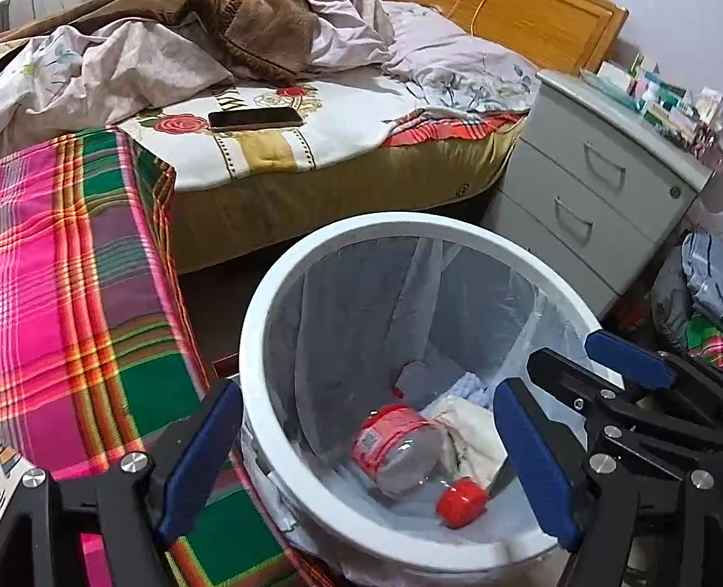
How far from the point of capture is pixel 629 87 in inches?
26.99

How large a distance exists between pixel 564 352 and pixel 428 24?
3.604 ft

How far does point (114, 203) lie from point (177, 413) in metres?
0.179

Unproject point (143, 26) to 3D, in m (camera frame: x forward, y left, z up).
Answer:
(0.518, 0.418, 0.503)

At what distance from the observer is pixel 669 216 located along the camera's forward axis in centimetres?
52.9

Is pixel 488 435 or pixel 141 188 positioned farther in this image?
pixel 141 188

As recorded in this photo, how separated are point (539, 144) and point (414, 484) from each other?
2.360 ft

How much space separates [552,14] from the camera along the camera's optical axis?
823mm

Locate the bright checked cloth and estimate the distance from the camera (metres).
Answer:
(58,300), 0.183 metres

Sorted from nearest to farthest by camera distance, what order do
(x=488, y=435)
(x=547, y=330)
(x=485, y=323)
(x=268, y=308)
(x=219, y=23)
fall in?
1. (x=268, y=308)
2. (x=488, y=435)
3. (x=547, y=330)
4. (x=485, y=323)
5. (x=219, y=23)

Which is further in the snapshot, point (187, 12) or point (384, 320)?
point (187, 12)

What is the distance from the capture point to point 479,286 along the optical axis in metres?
0.311

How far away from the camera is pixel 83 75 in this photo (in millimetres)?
445

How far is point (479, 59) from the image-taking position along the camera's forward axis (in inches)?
31.46

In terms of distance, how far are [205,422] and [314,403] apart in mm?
233

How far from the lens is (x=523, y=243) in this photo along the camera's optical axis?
0.833 meters

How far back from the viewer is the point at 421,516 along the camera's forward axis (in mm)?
225

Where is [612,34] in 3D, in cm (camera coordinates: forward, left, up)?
(71.0, -68.4, 70.0)
